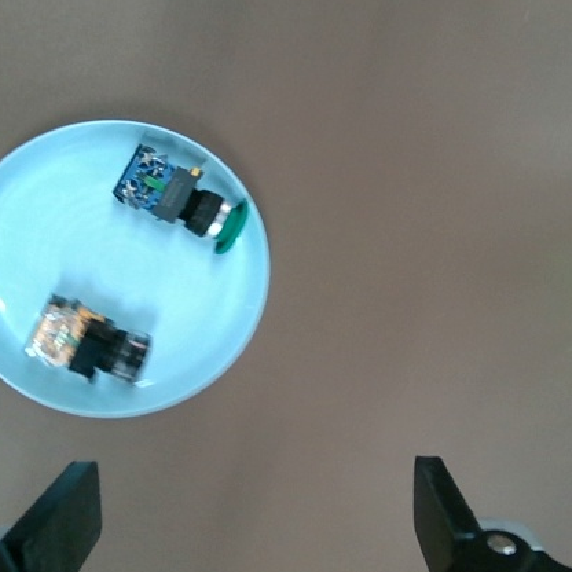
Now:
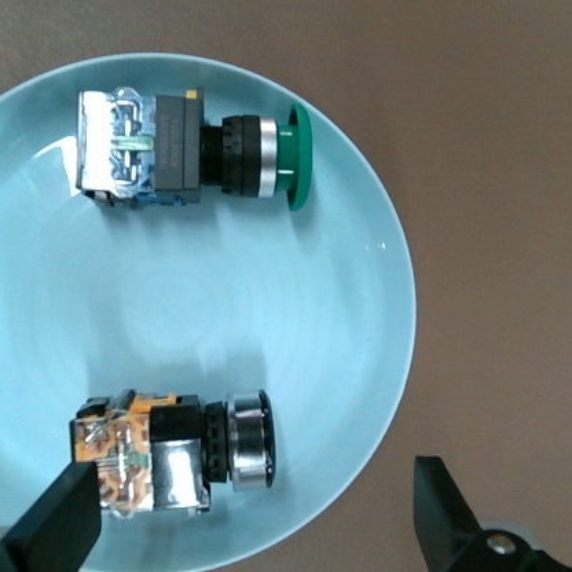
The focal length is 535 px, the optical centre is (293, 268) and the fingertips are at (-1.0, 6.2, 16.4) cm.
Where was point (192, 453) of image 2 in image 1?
[98, 350]
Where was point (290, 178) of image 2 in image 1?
[224, 237]
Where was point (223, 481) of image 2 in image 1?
[106, 372]
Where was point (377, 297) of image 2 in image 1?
[236, 314]
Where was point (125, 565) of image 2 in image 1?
[30, 389]
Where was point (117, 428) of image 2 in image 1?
[68, 320]
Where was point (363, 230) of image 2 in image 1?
[246, 278]
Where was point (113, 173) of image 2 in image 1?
[135, 192]
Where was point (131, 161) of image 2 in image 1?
[147, 191]
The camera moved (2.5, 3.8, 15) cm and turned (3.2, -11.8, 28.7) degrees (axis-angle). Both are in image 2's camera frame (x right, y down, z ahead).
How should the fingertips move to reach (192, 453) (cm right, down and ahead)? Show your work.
In image 1: (98, 350)
Lens distortion: small
Without the rotation = (98, 350) rotated by (-3.2, 11.8, -28.7) degrees = (277, 431)
Shift in x = 277 - 192 = 85 px
Pixels from centre = 277 - 293 = -16 px
Depth = (focal length · move right - pixels from centre · move ahead) / shift = (535 · 2.5 - (-16) · 15) / 85 = (1337.5 - (-240)) / 85 = 1577.5 / 85 = 18.6 cm
Right of the camera = (x - centre x) · depth / focal length = (192 - 293) · 18.6 / 535 = -3.5 cm
Down from the camera = (y - centre y) · depth / focal length = (453 - 268) · 18.6 / 535 = 6.4 cm
Offset = (right, down, depth) - fingertips = (-3.5, 6.4, 18.6) - (-1.0, 6.2, 16.4) = (-2.5, 0.2, 2.2) cm
If I closed now, would that point be between the fingertips? no
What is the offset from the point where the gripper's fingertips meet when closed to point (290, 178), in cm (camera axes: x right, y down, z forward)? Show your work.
In image 1: (224, 237)
Lens distortion: small
Without the rotation = (224, 237) rotated by (-3.2, 11.8, -28.7) degrees = (331, 276)
Shift in y = 276 - 178 = 98 px
Pixels from centre = 276 - 268 = 8 px
Depth = (focal length · move down - pixels from centre · move ahead) / shift = (535 · 3.8 - 8 · 15) / 98 = (2033 - 120) / 98 = 1913 / 98 = 19.5 cm
Right of the camera = (x - centre x) · depth / focal length = (290 - 293) · 19.5 / 535 = -0.1 cm
Down from the camera = (y - centre y) · depth / focal length = (178 - 268) · 19.5 / 535 = -3.3 cm
Offset = (right, down, depth) - fingertips = (-0.1, -3.3, 19.5) - (-1.0, 6.2, 16.4) = (0.9, -9.5, 3.1) cm
If I closed now, would that point be between the fingertips? no
